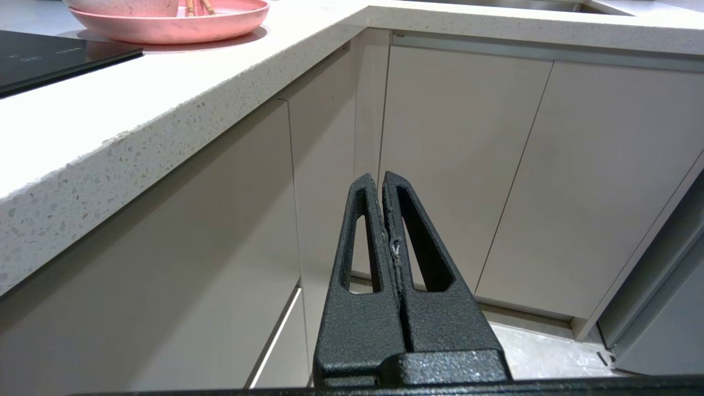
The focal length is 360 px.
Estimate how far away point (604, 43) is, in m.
0.60
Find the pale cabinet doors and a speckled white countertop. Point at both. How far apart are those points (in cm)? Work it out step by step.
Pale cabinet doors: pixel (456, 164), depth ≈ 82.5 cm
Speckled white countertop: pixel (109, 138), depth ≈ 18.2 cm
Offset in the image plane ≈ 37.3 cm
Depth offset = 82.5 − 18.2 = 64.3 cm
Straight-line distance = √(offset in the image plane² + depth offset²) = √(37.3² + 64.3²) = 74.3 cm
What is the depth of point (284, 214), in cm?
49.6
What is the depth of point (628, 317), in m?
0.90
